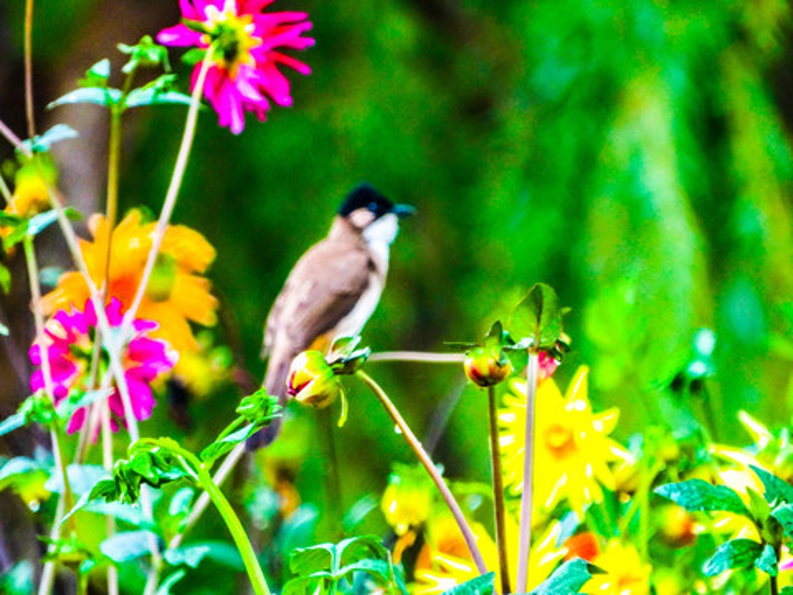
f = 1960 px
The photo places the spot at pixel (136, 356) at a depth of 1.2 m.
The estimated distance from the yellow flower at pixel (167, 276) to the spot at pixel (25, 182) is 0.1 m.
From the viewpoint of this photo, the spot at pixel (25, 182) is 1.2 m away.
The z-distance from the camera to the yellow flower at pixel (167, 276) is 1.3 m.
Looking through the camera, the green stem at pixel (169, 194) is about 1.1 m away.
The green stem at pixel (169, 194) and the spot at pixel (47, 506) are 0.2 m apart.
The z-distance from the camera to the spot at pixel (47, 506) is 1.2 m.
The spot at pixel (579, 496) has a depth from the camera of 1.1 m.
